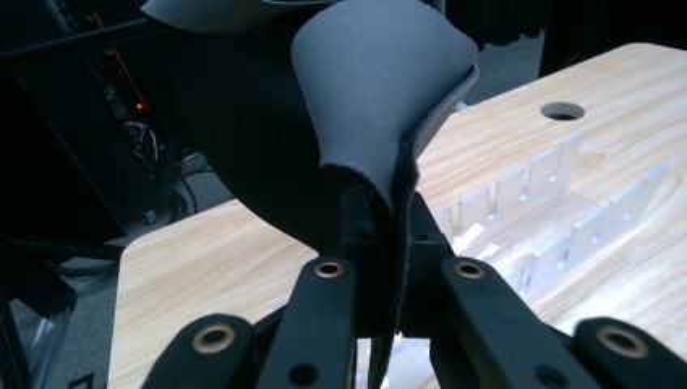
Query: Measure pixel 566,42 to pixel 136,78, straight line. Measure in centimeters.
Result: I'd say 173 cm.
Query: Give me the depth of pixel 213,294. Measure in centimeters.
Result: Pixel 213,294 sits about 32 cm away.
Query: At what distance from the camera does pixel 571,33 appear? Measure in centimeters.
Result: About 128 cm.
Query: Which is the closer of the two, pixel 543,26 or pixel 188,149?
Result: Pixel 188,149.
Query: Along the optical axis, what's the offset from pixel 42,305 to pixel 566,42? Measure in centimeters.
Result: 25 cm behind.
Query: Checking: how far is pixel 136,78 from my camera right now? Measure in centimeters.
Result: Approximately 149 cm.
